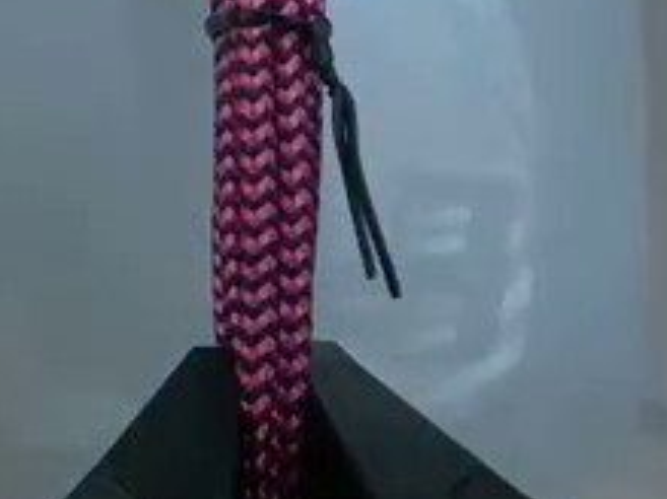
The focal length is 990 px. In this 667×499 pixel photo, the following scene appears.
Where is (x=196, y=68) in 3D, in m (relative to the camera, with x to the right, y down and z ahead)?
(-0.022, -0.029, 0.156)

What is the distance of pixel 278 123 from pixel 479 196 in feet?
0.262

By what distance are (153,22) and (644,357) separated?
0.319 ft

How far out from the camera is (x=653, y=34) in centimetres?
16.2

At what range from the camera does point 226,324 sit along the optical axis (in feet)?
0.314

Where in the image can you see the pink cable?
(266, 31)

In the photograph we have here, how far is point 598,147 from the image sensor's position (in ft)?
0.552

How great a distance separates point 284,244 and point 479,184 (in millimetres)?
78

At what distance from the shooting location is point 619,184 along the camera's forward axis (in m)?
0.170

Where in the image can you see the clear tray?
[540, 126]

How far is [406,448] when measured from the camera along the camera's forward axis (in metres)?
0.081

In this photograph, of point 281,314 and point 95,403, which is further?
point 95,403

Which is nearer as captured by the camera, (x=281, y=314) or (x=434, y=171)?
(x=281, y=314)

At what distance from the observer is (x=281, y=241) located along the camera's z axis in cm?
9.5

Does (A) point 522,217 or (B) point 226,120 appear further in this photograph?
(A) point 522,217

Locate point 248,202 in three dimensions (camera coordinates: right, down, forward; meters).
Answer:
(-0.008, -0.005, 0.094)

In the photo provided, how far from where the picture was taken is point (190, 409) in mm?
86

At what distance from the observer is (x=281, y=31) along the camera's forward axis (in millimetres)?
92

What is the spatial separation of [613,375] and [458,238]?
0.035 metres
